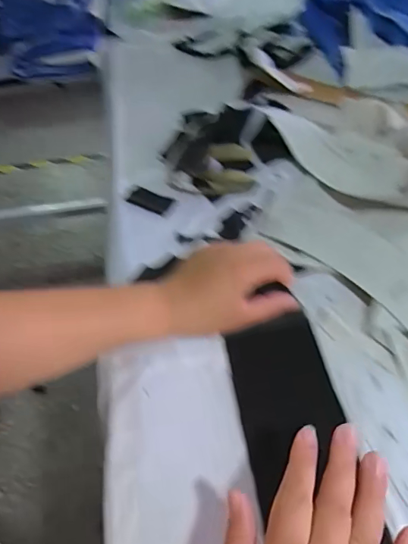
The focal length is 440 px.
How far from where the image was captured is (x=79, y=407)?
122.4 centimetres

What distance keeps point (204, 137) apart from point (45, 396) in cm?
100.5

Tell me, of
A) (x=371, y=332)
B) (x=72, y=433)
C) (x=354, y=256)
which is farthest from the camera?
(x=72, y=433)

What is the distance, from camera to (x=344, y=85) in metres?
0.628

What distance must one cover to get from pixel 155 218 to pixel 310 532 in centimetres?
33.6

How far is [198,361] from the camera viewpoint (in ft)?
1.221

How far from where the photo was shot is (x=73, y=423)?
3.953ft

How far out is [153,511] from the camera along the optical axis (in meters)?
0.306

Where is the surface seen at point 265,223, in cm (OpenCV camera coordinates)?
(6.6, -5.3, 47.0)

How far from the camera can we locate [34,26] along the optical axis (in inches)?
31.75

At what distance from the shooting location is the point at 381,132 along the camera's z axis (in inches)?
19.71

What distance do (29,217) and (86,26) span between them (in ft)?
3.006

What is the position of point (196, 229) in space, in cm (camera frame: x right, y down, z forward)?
(-0.9, -4.6, 46.5)

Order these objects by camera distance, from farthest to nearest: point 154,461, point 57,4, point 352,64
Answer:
point 57,4
point 352,64
point 154,461

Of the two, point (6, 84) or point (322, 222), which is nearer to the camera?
point (322, 222)

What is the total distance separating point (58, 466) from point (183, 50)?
103.3 cm

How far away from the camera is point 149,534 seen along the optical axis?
0.297 m

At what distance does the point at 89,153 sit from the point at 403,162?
183.8 centimetres

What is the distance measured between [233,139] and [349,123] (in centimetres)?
14.9

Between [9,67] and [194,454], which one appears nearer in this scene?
[194,454]

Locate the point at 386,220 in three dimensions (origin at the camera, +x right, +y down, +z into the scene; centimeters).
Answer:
(17.8, -5.1, 42.5)

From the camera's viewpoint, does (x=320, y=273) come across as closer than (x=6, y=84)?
Yes

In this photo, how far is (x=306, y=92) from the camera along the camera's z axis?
639 millimetres
